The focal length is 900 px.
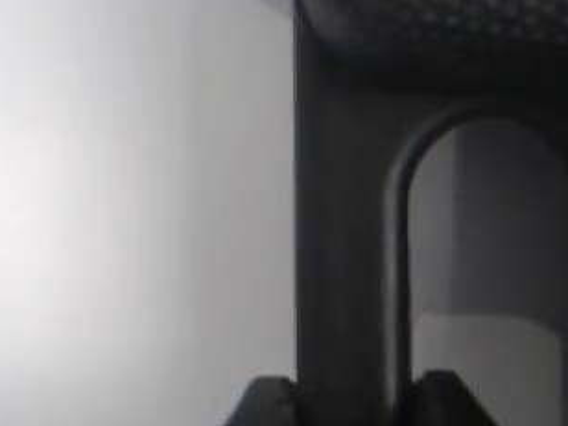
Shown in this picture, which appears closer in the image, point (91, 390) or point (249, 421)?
point (249, 421)

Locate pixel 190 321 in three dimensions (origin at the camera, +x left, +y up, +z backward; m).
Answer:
(0.015, -0.018, -0.148)

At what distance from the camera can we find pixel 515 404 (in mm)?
141

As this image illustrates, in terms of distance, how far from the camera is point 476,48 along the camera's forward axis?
0.299ft

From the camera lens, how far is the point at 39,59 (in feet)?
0.498

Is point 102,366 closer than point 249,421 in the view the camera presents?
No

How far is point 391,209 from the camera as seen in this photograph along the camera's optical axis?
105 millimetres

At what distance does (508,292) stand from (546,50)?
0.060 meters

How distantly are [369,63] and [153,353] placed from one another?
2.79 inches

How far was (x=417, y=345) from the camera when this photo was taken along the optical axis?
14.3cm

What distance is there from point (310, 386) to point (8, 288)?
6.7 cm

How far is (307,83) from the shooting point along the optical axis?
0.106 meters

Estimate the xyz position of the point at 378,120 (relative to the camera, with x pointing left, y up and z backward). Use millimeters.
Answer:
(-11, 11, -105)

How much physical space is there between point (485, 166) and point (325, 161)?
0.046 metres

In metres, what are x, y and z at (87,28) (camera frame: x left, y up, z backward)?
(0.032, 0.030, -0.151)

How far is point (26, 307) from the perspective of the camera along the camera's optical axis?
0.152 meters

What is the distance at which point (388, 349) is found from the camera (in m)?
0.105

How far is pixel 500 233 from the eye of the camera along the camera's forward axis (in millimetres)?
142

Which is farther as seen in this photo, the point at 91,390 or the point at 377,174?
the point at 91,390

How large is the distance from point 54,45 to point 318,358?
0.076 m

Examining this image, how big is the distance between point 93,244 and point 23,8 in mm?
40
